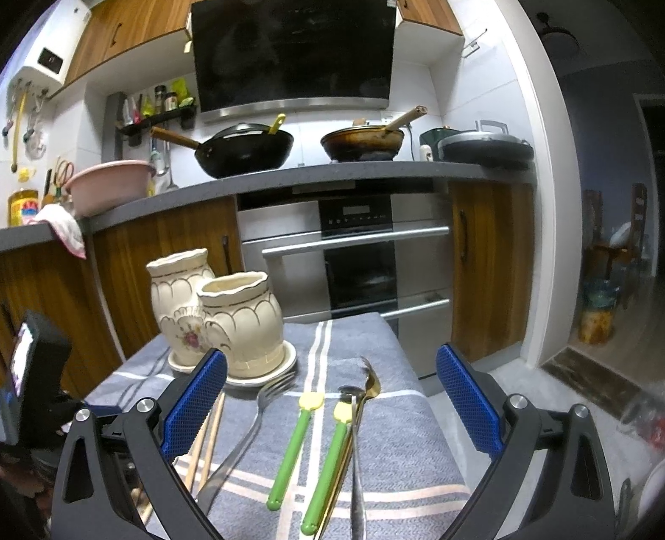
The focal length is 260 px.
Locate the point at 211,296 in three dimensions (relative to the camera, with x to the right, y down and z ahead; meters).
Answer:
(-0.114, 0.024, 0.228)

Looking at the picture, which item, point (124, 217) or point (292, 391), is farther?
point (124, 217)

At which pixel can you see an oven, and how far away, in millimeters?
(358,259), 677 millimeters

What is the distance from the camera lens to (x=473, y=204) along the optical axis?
2.343ft

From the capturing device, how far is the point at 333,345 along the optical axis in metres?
0.341

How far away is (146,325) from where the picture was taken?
596 millimetres

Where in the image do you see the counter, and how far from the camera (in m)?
[290, 182], 0.581 m

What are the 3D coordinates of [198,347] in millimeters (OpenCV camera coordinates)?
(-154, 88, 263)

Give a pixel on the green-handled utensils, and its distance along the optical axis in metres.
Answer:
(331,459), 0.159 metres

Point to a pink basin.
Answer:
(112, 182)

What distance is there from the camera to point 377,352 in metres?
0.314

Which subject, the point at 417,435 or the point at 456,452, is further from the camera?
the point at 456,452

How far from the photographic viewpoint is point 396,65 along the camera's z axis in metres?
1.107

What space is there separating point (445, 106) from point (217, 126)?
1191 mm

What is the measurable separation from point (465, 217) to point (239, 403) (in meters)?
0.754

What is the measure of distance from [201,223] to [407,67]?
1395mm

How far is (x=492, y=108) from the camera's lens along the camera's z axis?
2.725 ft

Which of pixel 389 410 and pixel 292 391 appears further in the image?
pixel 292 391

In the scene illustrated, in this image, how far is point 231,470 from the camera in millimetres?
150

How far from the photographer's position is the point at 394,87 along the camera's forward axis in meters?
1.135

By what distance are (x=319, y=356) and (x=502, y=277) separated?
31.15 inches
